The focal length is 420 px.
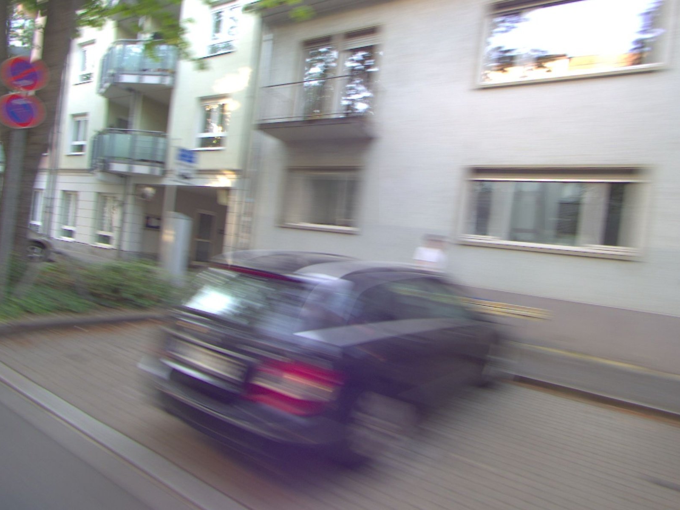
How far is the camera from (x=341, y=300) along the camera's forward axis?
9.29ft

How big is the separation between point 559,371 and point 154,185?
526 inches

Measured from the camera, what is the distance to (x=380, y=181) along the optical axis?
9612 millimetres

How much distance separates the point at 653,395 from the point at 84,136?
20.4m

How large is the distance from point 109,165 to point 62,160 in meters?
5.49

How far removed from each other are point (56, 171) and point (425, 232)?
16.9m

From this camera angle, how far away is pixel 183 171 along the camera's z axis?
31.5 ft

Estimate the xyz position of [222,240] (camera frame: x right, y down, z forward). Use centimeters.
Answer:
(-515, -62, 1884)

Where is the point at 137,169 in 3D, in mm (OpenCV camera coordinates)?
(-6655, -2697, 14233)

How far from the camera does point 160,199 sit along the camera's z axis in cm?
1624

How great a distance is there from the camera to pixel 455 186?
863cm

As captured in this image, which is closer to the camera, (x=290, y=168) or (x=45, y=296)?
(x=45, y=296)

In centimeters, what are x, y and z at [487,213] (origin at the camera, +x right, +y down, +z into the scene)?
(487, -131, 1361)

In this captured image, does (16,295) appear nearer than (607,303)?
Yes

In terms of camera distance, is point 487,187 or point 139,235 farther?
point 139,235

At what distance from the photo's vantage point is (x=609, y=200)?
38.4ft

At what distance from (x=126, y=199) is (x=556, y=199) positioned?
1445cm

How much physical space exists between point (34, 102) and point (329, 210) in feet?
30.7

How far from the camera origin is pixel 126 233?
15.3 meters

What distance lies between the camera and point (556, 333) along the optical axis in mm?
7337

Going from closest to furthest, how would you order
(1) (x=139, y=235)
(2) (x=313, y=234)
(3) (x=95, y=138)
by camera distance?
(2) (x=313, y=234) < (1) (x=139, y=235) < (3) (x=95, y=138)

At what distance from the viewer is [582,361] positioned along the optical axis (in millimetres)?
6739

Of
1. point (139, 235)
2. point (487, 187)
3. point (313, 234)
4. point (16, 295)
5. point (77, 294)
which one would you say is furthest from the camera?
point (139, 235)
